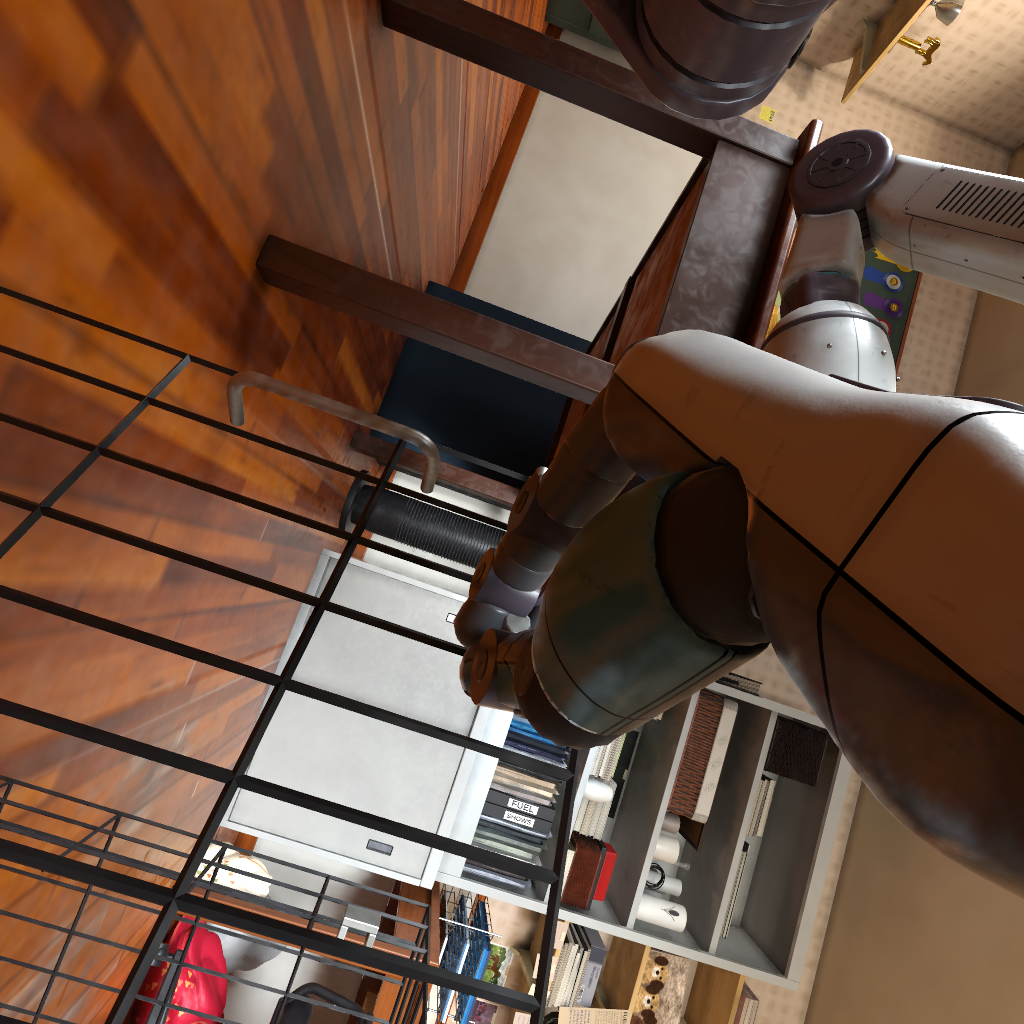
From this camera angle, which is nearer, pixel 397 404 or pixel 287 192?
pixel 287 192

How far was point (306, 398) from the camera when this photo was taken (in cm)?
24.9

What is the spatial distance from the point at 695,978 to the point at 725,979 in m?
0.23

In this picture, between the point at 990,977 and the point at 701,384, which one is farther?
the point at 990,977

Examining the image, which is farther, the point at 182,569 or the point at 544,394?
the point at 544,394

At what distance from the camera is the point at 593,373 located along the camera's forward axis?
0.92m

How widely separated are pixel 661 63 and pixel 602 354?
1198 mm

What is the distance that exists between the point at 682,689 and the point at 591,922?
238.3cm

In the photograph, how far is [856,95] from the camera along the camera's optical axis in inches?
119.37

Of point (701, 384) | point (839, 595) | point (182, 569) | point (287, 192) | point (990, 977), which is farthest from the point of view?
point (990, 977)

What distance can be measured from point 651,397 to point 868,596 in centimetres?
6.7

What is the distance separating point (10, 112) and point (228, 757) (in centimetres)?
171.1

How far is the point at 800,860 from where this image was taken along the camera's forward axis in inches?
89.59

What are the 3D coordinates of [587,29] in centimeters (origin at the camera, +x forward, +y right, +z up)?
(267.7, 33.6, 214.6)

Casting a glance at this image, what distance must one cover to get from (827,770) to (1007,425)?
2701 mm

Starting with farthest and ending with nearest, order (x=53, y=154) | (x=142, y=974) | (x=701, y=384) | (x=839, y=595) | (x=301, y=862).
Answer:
1. (x=301, y=862)
2. (x=53, y=154)
3. (x=142, y=974)
4. (x=701, y=384)
5. (x=839, y=595)

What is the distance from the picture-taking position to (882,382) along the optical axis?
63.0 cm

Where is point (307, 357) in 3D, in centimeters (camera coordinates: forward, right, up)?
(123.0, -41.8, 31.6)

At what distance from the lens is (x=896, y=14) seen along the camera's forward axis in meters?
2.58

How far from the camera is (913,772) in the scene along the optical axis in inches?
2.65

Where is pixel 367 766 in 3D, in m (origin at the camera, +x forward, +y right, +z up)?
(1.962, -0.471, -0.830)

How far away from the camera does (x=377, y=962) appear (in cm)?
17.3

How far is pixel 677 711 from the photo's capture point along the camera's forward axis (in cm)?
226.6
